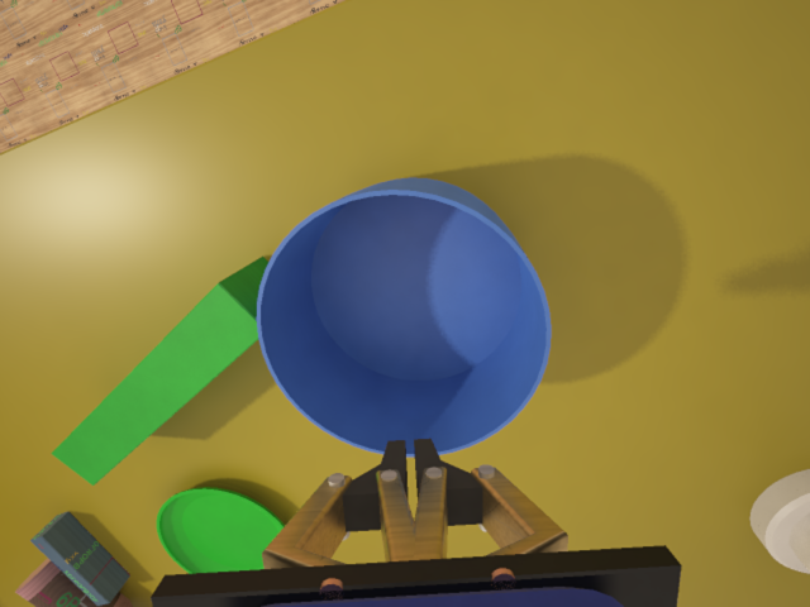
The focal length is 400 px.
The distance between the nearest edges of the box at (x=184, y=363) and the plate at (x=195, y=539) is 5.9 centimeters.
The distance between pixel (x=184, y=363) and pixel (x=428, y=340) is 16.1 centimeters.
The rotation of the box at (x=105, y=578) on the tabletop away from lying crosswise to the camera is 64°.
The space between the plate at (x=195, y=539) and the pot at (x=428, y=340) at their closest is 17.4 centimeters.
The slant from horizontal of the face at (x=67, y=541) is 90°.
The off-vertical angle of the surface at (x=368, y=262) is 90°.
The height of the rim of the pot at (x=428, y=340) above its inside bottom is 7.5 centimeters.
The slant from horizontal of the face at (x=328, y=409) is 90°.
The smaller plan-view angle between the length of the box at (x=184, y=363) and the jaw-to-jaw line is 39°.
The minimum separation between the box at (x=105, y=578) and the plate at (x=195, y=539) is 9.2 centimeters.
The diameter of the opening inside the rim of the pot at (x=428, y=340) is 14.7 centimeters.
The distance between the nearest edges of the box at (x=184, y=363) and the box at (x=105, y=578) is 16.0 centimeters.
